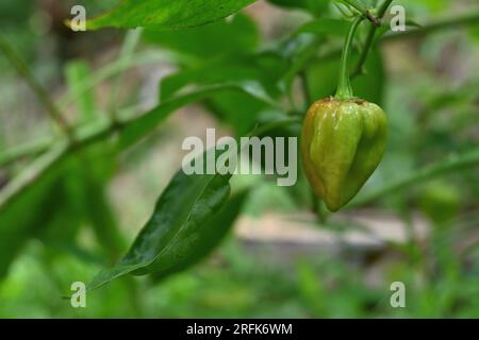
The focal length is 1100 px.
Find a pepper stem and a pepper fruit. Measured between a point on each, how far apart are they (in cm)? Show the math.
Pepper stem: pixel (344, 64), depth ≈ 38.7 cm
Pepper fruit: pixel (342, 140), depth ≈ 38.4 cm
Gap across the image ≈ 2.7 cm
Depth gap = 38.7 - 38.4 = 0.3 cm
Distance = sqrt(gap across the image^2 + depth gap^2) = sqrt(2.7^2 + 0.3^2) = 2.7 cm
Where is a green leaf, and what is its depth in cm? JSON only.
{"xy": [181, 101], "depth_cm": 48.0}
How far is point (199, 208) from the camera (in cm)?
37.4
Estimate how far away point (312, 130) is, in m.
0.39
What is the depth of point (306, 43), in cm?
50.0
